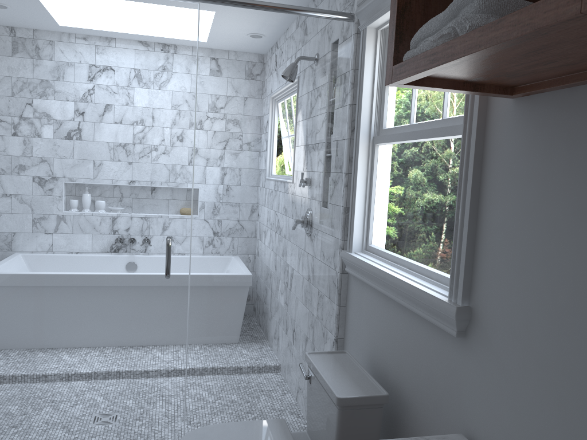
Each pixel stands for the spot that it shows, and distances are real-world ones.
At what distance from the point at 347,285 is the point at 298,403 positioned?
9.66 ft

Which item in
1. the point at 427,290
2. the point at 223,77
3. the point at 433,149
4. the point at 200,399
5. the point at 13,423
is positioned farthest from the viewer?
the point at 433,149

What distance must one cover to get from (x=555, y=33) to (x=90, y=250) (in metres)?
5.79

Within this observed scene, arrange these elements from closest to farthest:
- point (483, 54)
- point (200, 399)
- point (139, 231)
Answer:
point (483, 54) → point (200, 399) → point (139, 231)

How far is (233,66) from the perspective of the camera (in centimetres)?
730

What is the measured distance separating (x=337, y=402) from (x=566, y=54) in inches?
50.6

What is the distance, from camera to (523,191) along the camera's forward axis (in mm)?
1264

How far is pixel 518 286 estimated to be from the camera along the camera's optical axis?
4.17ft

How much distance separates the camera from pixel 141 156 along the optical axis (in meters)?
6.40

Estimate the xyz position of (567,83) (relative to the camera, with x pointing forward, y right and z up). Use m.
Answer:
(1.09, 0.59, 0.29)

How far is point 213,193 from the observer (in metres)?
6.57

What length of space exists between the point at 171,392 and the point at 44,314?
1513mm

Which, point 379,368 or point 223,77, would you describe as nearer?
point 379,368

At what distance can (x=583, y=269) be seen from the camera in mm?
1075

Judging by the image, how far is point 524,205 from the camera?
1260 mm

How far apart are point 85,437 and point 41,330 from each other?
1455mm

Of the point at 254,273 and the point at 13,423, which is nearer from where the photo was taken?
the point at 13,423

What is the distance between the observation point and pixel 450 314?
1.48m

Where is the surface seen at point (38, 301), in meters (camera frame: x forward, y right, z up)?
(4.95, -2.48, -0.79)

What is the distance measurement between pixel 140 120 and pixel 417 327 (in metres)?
5.61

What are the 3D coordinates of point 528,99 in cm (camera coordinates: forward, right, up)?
(126, 58, 30)

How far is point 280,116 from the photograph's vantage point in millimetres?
6991

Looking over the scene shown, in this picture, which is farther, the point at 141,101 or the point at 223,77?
the point at 223,77
